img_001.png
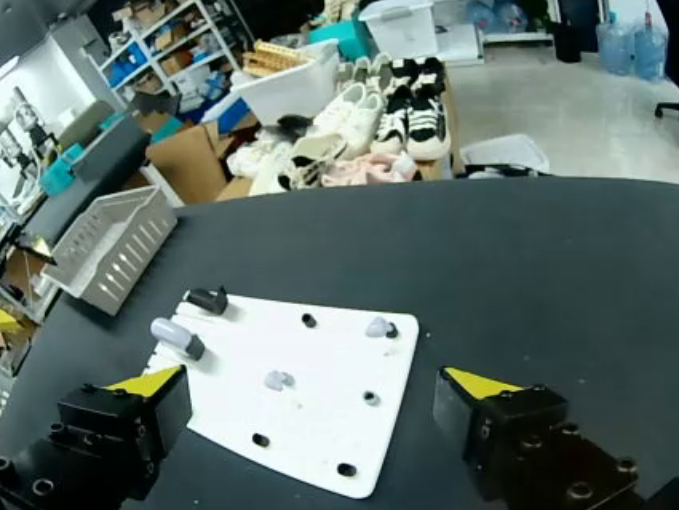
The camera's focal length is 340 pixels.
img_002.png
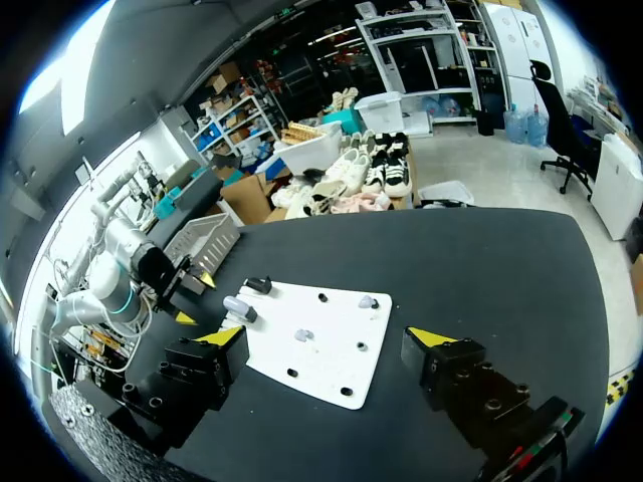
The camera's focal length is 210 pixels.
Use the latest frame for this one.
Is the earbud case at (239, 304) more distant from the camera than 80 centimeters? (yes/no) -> no
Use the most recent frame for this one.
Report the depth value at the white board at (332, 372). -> 23.6 centimeters
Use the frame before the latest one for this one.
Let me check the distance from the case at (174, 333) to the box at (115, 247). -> 24.9 centimeters
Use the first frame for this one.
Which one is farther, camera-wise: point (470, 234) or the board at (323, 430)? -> point (470, 234)
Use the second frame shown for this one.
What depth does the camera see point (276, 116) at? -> 297.1 centimeters
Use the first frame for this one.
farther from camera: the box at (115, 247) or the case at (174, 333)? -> the box
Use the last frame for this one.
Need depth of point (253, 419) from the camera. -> 22.6 centimeters
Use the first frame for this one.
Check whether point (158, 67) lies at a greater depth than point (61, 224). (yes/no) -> yes
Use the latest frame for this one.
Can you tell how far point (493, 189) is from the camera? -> 124.9 centimeters
